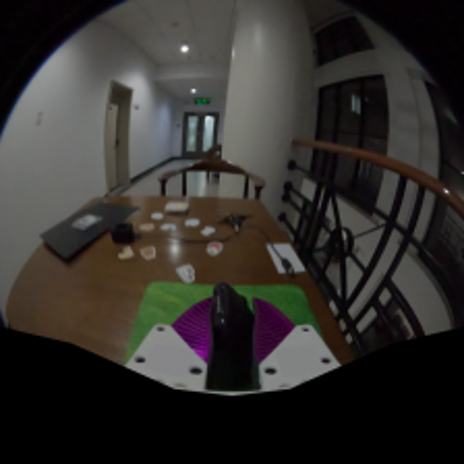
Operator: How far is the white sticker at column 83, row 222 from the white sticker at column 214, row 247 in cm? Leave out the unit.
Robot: 39.7
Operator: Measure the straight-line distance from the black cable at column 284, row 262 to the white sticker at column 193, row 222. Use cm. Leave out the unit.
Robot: 25.8
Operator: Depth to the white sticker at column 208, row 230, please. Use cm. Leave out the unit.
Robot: 44.5
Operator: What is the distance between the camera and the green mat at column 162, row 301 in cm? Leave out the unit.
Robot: 24.1
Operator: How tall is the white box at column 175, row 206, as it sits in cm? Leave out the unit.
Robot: 1.9
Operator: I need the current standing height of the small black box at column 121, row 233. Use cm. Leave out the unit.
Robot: 3.0
